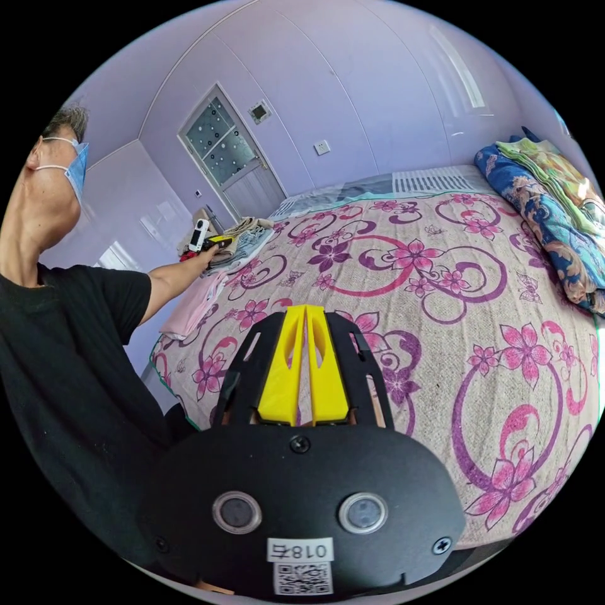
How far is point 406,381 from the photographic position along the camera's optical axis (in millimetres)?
243

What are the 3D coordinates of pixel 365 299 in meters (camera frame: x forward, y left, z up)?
(0.386, -0.136, 0.020)

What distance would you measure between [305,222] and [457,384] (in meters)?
0.893

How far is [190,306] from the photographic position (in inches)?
27.24

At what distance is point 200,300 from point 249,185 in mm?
1536

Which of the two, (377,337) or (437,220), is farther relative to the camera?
(437,220)

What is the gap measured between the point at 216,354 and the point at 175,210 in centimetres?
274.1

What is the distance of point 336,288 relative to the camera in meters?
0.444

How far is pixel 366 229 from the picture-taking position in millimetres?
568

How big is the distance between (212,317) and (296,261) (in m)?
0.374

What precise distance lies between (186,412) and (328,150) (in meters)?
1.686

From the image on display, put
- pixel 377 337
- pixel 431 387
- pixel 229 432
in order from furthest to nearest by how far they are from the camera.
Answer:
pixel 377 337, pixel 431 387, pixel 229 432

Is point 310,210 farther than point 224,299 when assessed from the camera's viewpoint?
Yes

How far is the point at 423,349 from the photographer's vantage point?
259mm

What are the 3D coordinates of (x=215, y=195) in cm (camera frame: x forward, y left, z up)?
(176.5, 109.7, 137.8)

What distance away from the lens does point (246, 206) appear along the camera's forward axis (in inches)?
71.10

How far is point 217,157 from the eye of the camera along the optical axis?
1.351 metres

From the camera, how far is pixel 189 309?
0.678 meters

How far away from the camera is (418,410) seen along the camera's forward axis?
20.3cm

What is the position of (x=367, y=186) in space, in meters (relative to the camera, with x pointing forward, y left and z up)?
(0.904, -0.388, 0.749)

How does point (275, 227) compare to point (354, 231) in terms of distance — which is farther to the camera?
point (275, 227)

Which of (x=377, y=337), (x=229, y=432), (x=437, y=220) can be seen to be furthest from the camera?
(x=437, y=220)

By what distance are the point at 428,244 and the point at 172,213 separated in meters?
3.020
